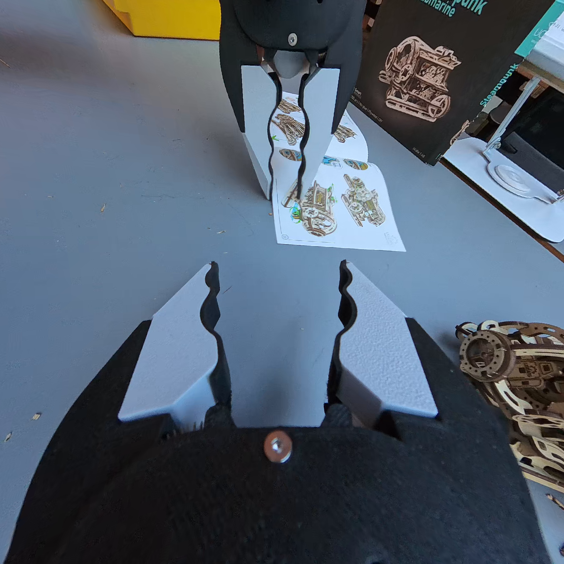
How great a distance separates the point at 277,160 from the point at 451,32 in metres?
0.258

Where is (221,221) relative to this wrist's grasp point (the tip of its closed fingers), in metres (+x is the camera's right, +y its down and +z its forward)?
(-0.053, -0.041, 0.060)

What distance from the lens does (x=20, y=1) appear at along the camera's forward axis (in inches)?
12.78

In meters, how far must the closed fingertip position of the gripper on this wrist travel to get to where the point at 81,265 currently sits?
0.138

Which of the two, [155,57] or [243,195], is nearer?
[243,195]

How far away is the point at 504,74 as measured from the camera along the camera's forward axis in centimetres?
26.3

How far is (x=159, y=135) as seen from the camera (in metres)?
0.252

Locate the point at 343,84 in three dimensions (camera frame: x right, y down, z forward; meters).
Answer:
(0.044, -0.143, 0.171)

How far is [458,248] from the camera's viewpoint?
0.901 feet

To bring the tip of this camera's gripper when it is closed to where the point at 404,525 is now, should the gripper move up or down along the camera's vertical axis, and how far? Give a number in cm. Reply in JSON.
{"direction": "down", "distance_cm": 5.5}

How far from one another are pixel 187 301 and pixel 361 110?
465 mm

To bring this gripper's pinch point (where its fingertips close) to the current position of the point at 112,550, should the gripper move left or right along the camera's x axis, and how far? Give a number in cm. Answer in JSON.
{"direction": "left", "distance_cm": 2.6}

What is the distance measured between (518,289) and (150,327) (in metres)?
0.356

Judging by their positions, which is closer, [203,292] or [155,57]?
[203,292]

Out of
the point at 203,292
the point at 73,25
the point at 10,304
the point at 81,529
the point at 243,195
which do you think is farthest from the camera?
the point at 73,25

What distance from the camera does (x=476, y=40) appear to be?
0.877ft

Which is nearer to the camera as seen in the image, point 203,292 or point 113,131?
point 203,292

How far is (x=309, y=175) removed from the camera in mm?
218

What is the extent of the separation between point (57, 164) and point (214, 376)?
0.252 metres

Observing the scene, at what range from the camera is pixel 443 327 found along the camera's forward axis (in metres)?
0.211

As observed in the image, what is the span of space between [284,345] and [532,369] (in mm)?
146

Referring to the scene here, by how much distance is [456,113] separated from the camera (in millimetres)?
309

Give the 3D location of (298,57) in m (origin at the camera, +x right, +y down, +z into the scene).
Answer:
(0.012, -0.165, 0.174)

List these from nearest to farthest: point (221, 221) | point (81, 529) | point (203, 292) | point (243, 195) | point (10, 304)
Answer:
point (81, 529) → point (203, 292) → point (10, 304) → point (221, 221) → point (243, 195)

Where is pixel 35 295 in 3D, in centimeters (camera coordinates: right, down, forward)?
(-15.4, 0.8, 14.8)

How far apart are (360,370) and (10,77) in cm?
41.9

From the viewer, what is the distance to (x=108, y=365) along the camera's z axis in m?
0.072
